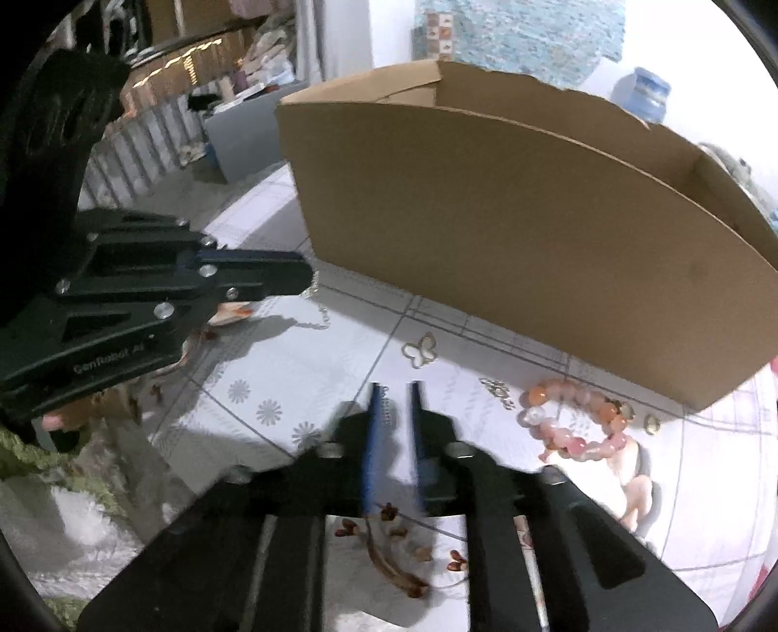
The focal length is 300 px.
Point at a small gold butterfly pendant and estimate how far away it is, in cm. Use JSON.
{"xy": [421, 349], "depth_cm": 15.9}
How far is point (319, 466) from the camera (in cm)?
7.3
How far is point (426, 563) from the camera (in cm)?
9.7
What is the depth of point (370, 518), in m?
0.110
